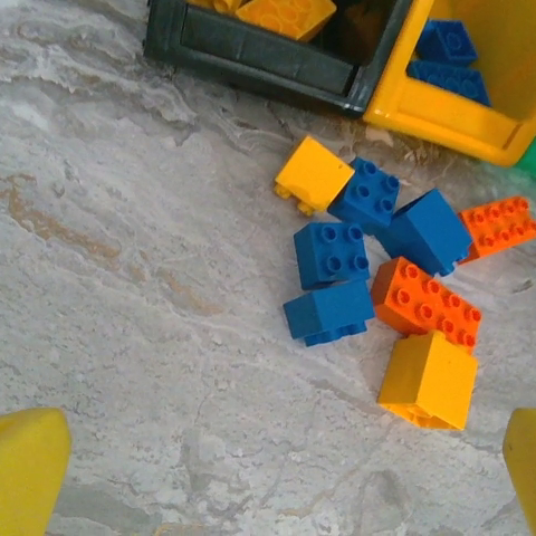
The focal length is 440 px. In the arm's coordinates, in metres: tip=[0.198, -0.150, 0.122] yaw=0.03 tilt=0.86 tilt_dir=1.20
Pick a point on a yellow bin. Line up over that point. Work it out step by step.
Yellow bin: at (522, 38)
Going straight down, the gripper lands at: (178, 423)
Error right in the image ~ 0.196 m
Error up in the image ~ 0.242 m
Image right, in the arm's axes = (cos(yaw), sin(yaw)) = (cos(0.03), sin(0.03)) = (1.000, 0.030)
Image up, in the arm's axes = (-sin(yaw), cos(yaw)) = (-0.030, 1.000)
Move = error right * image right + error up * image up = 0.196 * (1.000, 0.030) + 0.242 * (-0.030, 1.000) = (0.189, 0.248) m
Goal = tip + move = (0.198, -0.150) + (0.189, 0.248) = (0.387, 0.098) m
Length of the move = sqrt(0.189**2 + 0.248**2) = 0.312 m
Lined up before the move (within 0.02 m)? 0.312 >= 0.02, so no
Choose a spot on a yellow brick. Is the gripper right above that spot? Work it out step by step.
Yellow brick: at (315, 175)
Going straight down, the gripper lands at: (178, 423)
Error right in the image ~ 0.056 m
Error up in the image ~ 0.121 m
Image right, in the arm's axes = (cos(yaw), sin(yaw)) = (cos(0.03), sin(0.03)) = (1.000, 0.030)
Image up, in the arm's axes = (-sin(yaw), cos(yaw)) = (-0.030, 1.000)
Move = error right * image right + error up * image up = 0.056 * (1.000, 0.030) + 0.121 * (-0.030, 1.000) = (0.052, 0.123) m
Goal = tip + move = (0.198, -0.150) + (0.052, 0.123) = (0.250, -0.027) m
Length of the move = sqrt(0.052**2 + 0.123**2) = 0.134 m
Lined up (within 0.02 m)? 0.134 >= 0.02, so no
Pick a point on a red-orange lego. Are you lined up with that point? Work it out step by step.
Red-orange lego: at (412, 302)
Going straight down, the gripper lands at: (178, 423)
Error right in the image ~ 0.117 m
Error up in the image ~ 0.063 m
Image right, in the arm's axes = (cos(yaw), sin(yaw)) = (cos(0.03), sin(0.03)) = (1.000, 0.030)
Image up, in the arm's axes = (-sin(yaw), cos(yaw)) = (-0.030, 1.000)
Move = error right * image right + error up * image up = 0.117 * (1.000, 0.030) + 0.063 * (-0.030, 1.000) = (0.115, 0.067) m
Goal = tip + move = (0.198, -0.150) + (0.115, 0.067) = (0.313, -0.083) m
Length of the move = sqrt(0.115**2 + 0.067**2) = 0.133 m
Lined up (within 0.02 m)? 0.133 >= 0.02, so no
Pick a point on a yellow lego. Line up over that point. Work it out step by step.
Yellow lego: at (427, 388)
Going straight down, the gripper lands at: (178, 423)
Error right in the image ~ 0.113 m
Error up in the image ~ 0.017 m
Image right, in the arm's axes = (cos(yaw), sin(yaw)) = (cos(0.03), sin(0.03)) = (1.000, 0.030)
Image up, in the arm's axes = (-sin(yaw), cos(yaw)) = (-0.030, 1.000)
Move = error right * image right + error up * image up = 0.113 * (1.000, 0.030) + 0.017 * (-0.030, 1.000) = (0.112, 0.020) m
Goal = tip + move = (0.198, -0.150) + (0.112, 0.020) = (0.310, -0.130) m
Length of the move = sqrt(0.112**2 + 0.020**2) = 0.114 m
Lined up before the move (within 0.02 m)? 0.114 >= 0.02, so no
